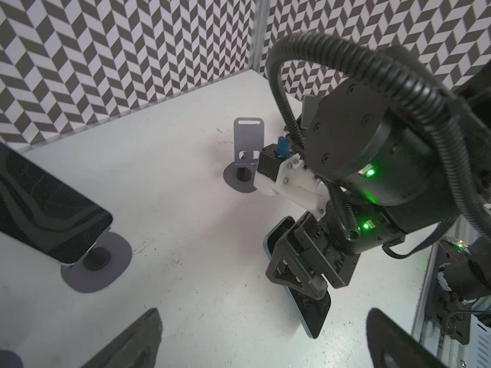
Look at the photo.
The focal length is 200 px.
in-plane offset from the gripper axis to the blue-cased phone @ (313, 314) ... 2.8 inches right; 6.2 inches down
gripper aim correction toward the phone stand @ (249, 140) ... 0.5 inches left; 0.4 inches up
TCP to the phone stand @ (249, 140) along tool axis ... 13.0 inches
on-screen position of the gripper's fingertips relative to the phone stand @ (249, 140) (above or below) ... below
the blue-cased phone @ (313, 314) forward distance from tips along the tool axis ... 4.7 inches
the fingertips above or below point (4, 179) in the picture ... below
